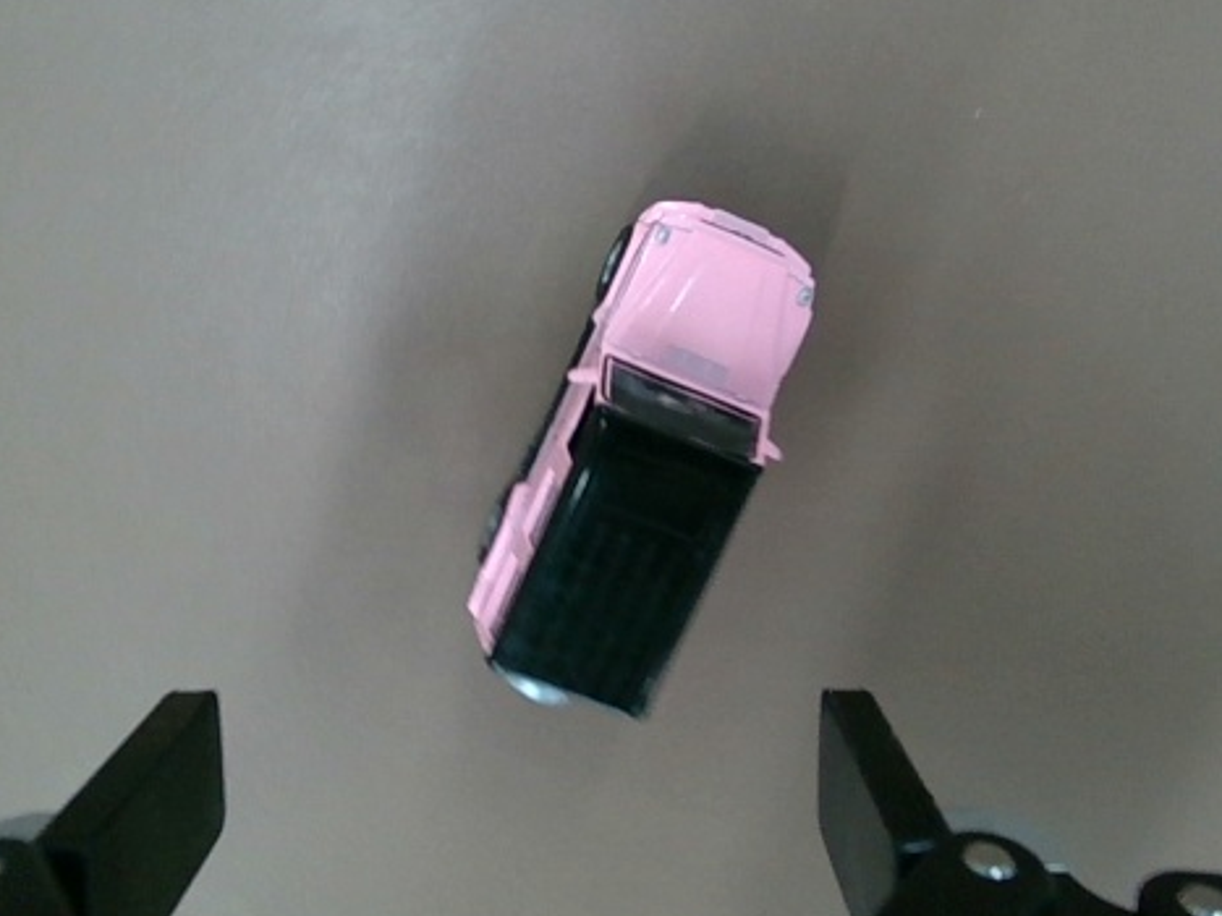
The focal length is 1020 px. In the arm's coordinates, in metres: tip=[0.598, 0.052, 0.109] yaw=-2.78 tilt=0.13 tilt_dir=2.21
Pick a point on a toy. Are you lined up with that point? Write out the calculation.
Toy: at (611, 527)
Spot straight below the gripper: (530, 537)
Error right in the image ≈ 0.018 m
Error up in the image ≈ 0.005 m
Image right, in the arm's axes = (cos(yaw), sin(yaw)) = (cos(-2.78), sin(-2.78)) = (-0.935, -0.354)
Image up, in the arm's axes = (-sin(yaw), cos(yaw)) = (0.354, -0.935)
Move = error right × image right + error up × image up = 0.018 × (-0.935, -0.354) + 0.005 × (0.354, -0.935) = (-0.015, -0.011) m
Target = tip + move = (0.598, 0.052) + (-0.015, -0.011) = (0.583, 0.041) m
Length of the move = √((-0.015)² + (-0.011)²) = 0.019 m
Lined up (within 0.02 m)? 0.019 < 0.02, so yes
